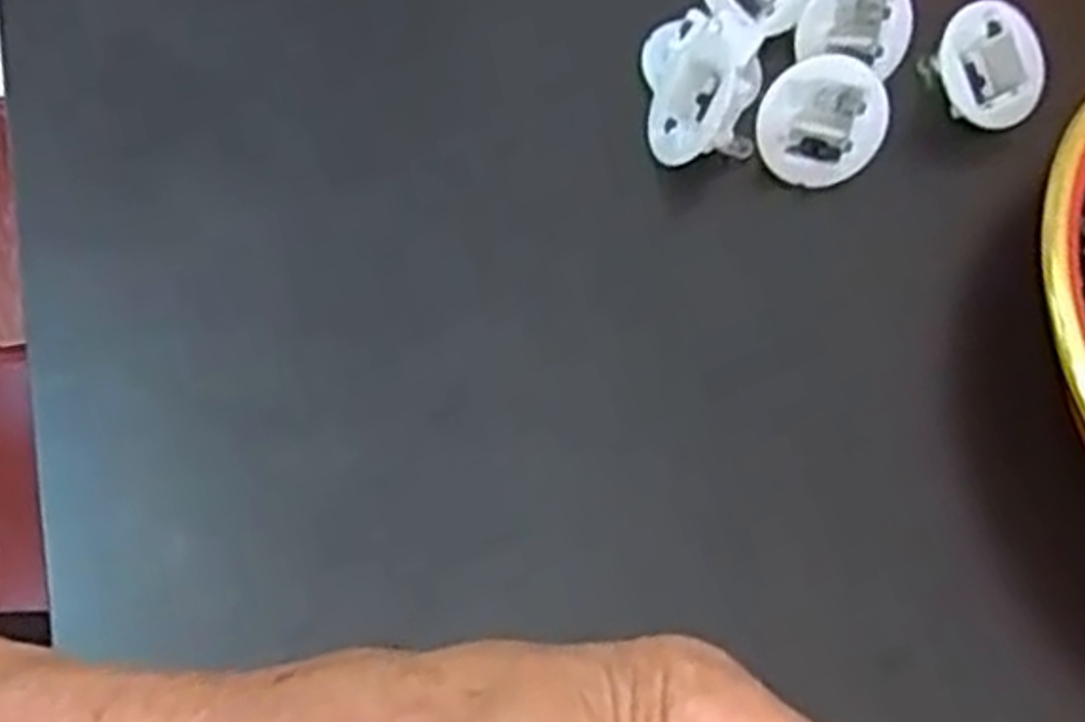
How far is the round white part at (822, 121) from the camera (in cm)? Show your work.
Edges: (822, 54), (822, 189)
Actual size ≈ 3.4 cm
Size in the image = 189 − 54 = 135 px
Focal length ≈ 1220 px
Depth = focal length × actual size / size in the image = 1220 × 3.4 / 135 = 30.7 cm
